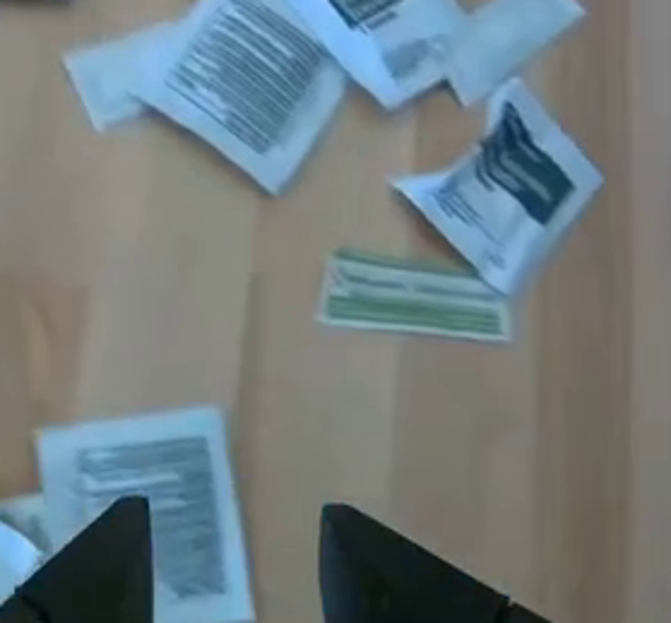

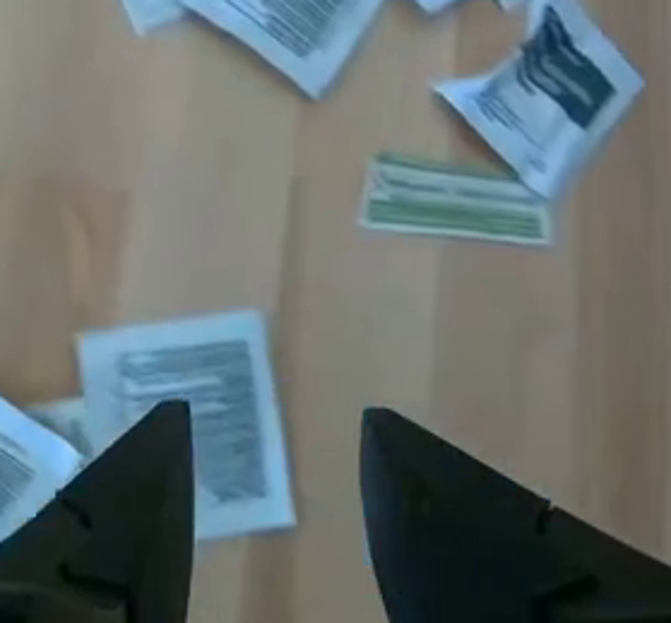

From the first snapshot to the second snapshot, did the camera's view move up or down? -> down
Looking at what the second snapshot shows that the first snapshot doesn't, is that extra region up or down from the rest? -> down
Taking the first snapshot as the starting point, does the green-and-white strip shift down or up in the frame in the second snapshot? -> up
